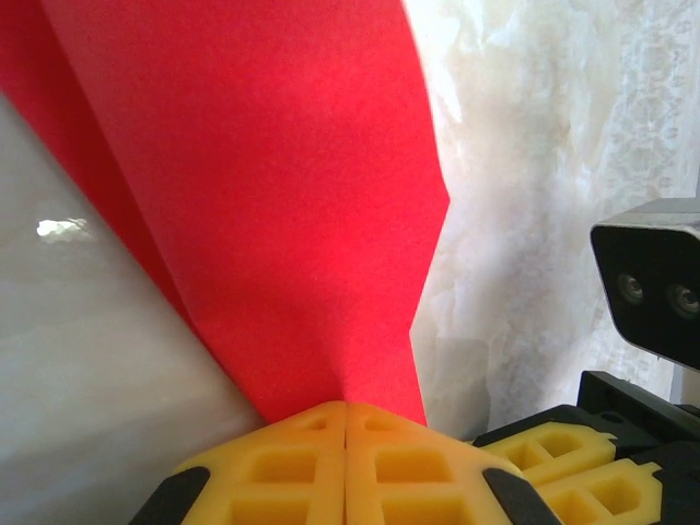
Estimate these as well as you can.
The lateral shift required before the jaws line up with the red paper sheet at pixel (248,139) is 1.6 cm left.
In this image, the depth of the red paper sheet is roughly 7.0 cm.
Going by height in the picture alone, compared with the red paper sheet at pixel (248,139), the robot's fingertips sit lower.
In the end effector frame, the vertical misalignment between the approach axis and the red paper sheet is 6.0 cm up.
